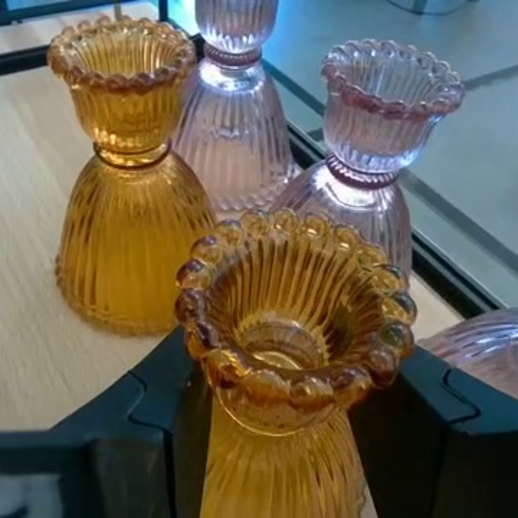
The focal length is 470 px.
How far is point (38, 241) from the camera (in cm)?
19.4
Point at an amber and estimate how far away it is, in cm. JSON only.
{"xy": [294, 307], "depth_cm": 9.7}
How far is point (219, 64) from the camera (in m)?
0.191
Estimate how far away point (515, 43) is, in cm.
276.5
